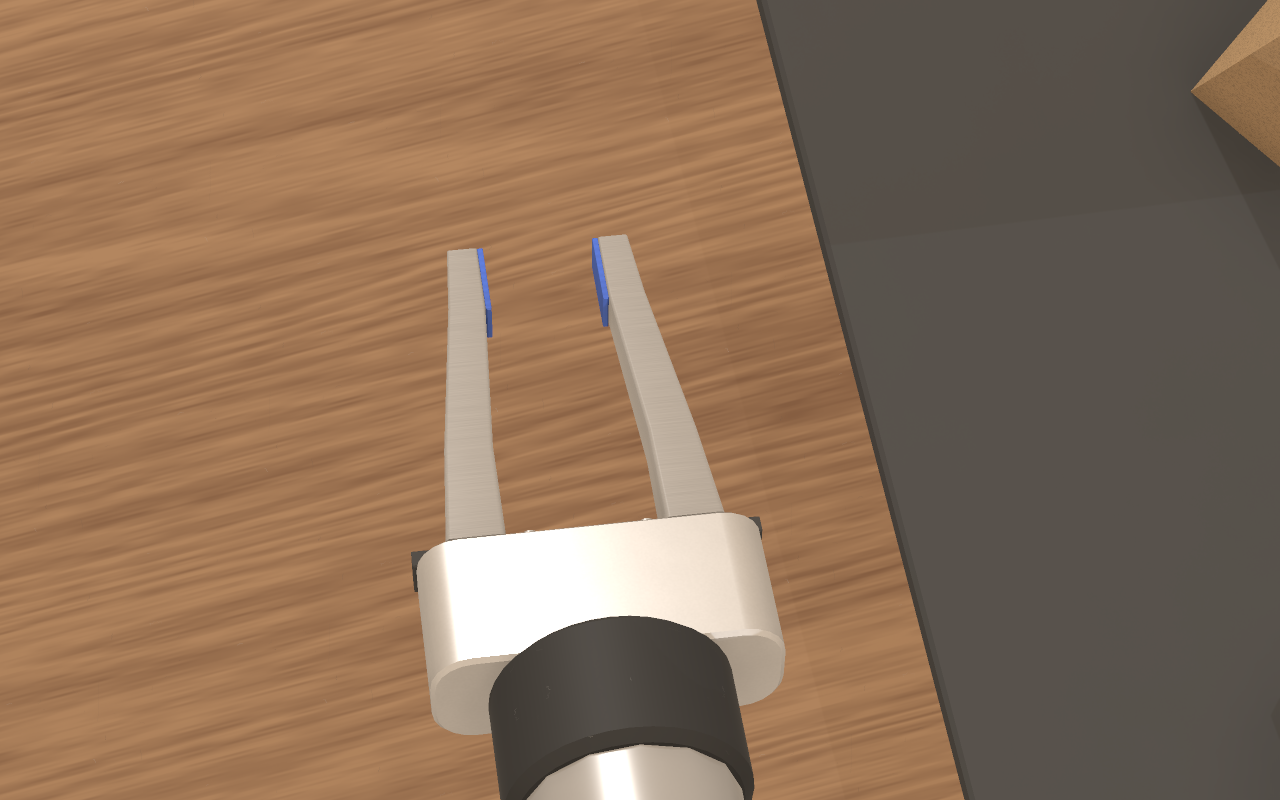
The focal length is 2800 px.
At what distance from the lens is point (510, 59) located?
177.0 centimetres

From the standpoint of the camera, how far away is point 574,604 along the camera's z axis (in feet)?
2.58

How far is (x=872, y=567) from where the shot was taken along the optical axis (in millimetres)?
1766

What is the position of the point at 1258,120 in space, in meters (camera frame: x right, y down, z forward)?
(0.231, -0.104, 1.047)

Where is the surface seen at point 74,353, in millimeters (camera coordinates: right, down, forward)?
(-357, -29, 1770)

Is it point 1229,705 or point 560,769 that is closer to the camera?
point 560,769

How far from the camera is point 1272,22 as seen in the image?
39.12 inches

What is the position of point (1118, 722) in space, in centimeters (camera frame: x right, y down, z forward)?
(18.5, 12.5, 108.3)

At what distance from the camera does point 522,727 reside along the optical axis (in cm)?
75.4

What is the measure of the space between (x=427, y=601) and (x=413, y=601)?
38.54 inches

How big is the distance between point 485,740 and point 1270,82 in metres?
0.90

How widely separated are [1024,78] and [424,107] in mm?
744

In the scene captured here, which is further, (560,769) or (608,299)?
(608,299)

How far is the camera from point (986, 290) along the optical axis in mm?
1085

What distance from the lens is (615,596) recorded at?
78.9cm

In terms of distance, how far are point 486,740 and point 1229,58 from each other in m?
0.86

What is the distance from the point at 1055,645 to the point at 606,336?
0.72 m

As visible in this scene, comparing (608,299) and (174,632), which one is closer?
(608,299)

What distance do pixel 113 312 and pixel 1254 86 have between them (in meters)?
0.94

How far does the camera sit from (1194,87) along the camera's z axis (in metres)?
1.08

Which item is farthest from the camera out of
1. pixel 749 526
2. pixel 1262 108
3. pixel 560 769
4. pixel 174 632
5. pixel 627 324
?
pixel 174 632

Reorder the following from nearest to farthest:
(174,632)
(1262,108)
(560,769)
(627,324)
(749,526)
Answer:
(560,769)
(749,526)
(627,324)
(1262,108)
(174,632)

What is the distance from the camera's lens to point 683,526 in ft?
2.65
